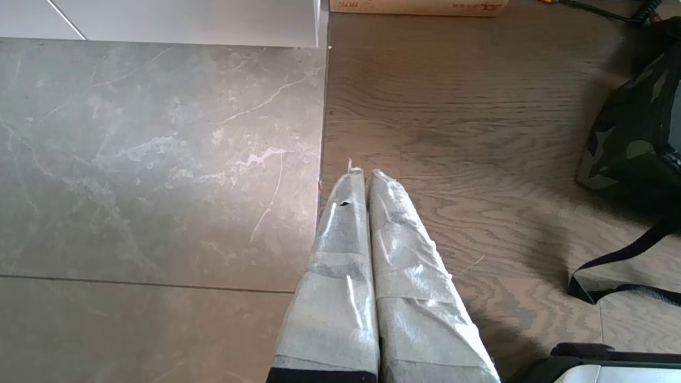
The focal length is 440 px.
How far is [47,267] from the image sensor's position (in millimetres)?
654

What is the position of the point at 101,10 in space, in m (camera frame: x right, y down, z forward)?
(-0.327, -0.247, 0.586)

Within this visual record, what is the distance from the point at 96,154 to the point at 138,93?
0.13 m

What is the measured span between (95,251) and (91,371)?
0.18m

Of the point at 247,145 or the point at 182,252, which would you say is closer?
the point at 182,252

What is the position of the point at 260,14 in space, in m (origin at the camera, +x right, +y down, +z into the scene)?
(-0.107, -0.238, 0.587)

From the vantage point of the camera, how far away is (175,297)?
64.3cm

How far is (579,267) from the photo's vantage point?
2.216 feet

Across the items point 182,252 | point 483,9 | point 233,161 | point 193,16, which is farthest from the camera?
point 483,9

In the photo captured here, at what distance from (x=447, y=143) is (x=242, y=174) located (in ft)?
1.14

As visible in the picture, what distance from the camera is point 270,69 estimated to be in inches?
30.22

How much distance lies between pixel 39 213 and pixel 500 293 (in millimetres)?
745

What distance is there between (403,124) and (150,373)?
55.8 cm

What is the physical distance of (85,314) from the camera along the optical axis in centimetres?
63.5

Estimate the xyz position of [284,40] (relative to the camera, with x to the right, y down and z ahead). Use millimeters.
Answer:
(-83, -222, 645)

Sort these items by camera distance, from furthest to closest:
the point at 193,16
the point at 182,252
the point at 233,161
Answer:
the point at 233,161 → the point at 182,252 → the point at 193,16

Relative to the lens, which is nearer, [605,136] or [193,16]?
[193,16]

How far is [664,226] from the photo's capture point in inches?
24.64

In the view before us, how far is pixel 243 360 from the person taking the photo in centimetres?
62.0

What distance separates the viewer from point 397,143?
73.2cm

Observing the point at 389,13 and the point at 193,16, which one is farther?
the point at 389,13

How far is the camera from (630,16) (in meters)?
0.80

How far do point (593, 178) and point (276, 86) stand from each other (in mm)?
537
